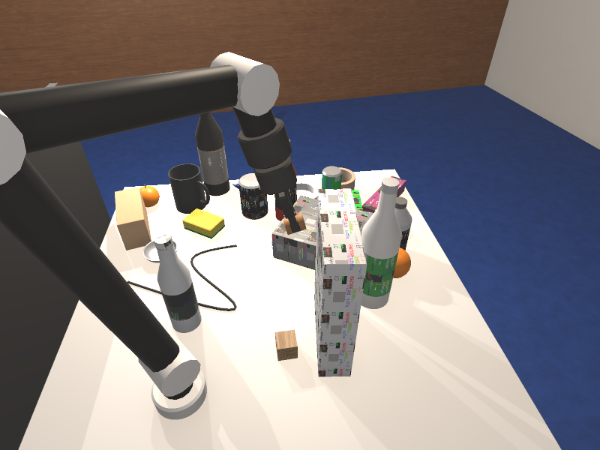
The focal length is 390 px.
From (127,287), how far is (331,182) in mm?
648

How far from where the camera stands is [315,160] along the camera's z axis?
9.515 feet

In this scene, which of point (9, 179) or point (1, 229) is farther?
point (1, 229)

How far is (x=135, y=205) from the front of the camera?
1009 mm

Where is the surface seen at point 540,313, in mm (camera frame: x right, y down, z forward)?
(1104, 408, 1809)

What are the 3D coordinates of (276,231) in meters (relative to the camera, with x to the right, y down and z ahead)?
(-0.056, 0.015, 0.933)

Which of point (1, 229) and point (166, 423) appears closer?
point (166, 423)

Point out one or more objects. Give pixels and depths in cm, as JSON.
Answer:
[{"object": "box", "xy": [337, 281], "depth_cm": 56.7}, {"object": "cube", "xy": [286, 345], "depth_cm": 73.8}, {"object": "bottle", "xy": [176, 286], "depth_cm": 72.1}, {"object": "sponge", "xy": [203, 223], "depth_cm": 103.6}]

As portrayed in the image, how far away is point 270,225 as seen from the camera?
107.6cm

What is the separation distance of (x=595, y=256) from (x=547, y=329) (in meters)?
0.673

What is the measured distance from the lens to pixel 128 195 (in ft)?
3.423

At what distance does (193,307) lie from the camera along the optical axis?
778 millimetres

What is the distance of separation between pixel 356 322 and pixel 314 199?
0.465m

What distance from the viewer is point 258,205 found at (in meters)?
1.063

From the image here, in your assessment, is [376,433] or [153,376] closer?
[153,376]

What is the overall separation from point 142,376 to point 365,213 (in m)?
0.609

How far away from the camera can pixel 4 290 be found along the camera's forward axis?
2.467 ft

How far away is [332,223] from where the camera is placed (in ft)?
2.023
